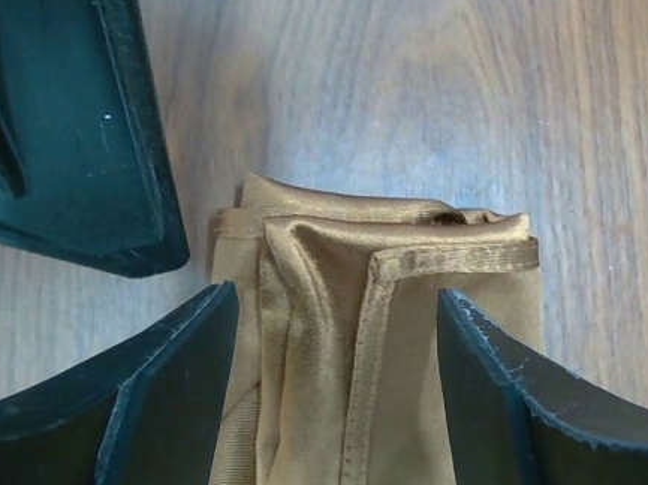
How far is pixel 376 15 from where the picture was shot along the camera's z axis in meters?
0.183

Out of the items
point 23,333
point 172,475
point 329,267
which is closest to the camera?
point 172,475

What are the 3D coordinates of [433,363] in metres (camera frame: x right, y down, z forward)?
(0.030, 0.033, 0.161)

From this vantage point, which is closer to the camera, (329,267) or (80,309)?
(329,267)

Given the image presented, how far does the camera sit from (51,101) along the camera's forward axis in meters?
0.085

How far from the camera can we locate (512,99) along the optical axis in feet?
0.607

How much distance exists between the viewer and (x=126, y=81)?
0.267ft

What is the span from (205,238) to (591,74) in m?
0.137

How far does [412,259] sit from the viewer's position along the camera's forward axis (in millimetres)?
146

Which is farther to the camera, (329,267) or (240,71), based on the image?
(240,71)

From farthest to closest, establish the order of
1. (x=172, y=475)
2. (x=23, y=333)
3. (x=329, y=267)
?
(x=23, y=333), (x=329, y=267), (x=172, y=475)

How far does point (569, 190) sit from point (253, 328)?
4.30 inches

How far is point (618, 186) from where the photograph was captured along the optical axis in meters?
0.186

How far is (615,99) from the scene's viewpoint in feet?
0.614

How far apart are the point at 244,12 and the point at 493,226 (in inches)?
3.98

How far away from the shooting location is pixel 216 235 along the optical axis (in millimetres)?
176

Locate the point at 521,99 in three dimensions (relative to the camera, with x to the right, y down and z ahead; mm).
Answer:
(65, -47, 185)

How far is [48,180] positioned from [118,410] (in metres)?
0.039

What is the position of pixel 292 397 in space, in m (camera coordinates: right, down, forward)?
(-0.008, 0.040, 0.156)

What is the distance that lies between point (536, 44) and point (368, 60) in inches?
2.26

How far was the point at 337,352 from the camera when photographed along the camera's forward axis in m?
0.153

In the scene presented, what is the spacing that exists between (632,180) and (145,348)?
0.530ft
